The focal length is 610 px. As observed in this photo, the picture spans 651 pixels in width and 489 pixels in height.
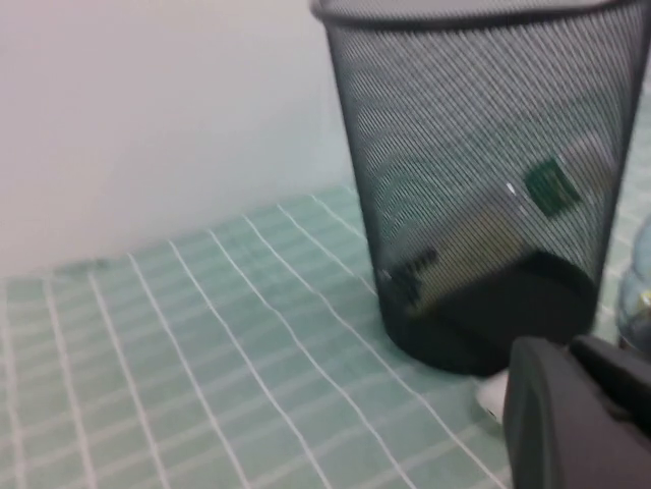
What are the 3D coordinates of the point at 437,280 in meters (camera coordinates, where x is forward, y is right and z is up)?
(0.463, 0.088, -0.021)

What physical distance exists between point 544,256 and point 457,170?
9.4cm

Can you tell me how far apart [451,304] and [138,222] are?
434 millimetres

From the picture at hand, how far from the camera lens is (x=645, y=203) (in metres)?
0.56

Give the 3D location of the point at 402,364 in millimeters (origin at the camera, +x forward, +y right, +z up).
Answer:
(503, 66, -91)

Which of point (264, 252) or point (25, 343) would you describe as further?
point (264, 252)

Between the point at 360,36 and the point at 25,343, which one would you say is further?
the point at 25,343

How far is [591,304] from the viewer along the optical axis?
475 millimetres

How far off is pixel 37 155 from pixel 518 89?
1.701 feet

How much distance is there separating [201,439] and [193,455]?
0.051 ft

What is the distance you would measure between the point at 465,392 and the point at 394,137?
20.0 centimetres

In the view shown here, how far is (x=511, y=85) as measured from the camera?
37.1 centimetres

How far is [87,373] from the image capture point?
546mm

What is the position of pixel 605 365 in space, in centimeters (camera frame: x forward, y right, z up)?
(9.7, 4.5, -1.8)

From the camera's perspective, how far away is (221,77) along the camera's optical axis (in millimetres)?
716

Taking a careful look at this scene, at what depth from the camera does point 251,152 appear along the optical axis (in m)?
0.77

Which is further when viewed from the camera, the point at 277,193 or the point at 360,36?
the point at 277,193

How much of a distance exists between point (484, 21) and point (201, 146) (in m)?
0.47

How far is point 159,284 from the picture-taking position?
670 millimetres

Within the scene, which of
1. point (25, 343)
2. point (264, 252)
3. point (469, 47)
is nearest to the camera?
point (469, 47)

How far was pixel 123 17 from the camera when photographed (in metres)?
0.65

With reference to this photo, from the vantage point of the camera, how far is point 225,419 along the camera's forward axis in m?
0.47

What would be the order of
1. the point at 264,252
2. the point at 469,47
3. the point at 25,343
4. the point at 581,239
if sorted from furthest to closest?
the point at 264,252 > the point at 25,343 > the point at 581,239 > the point at 469,47
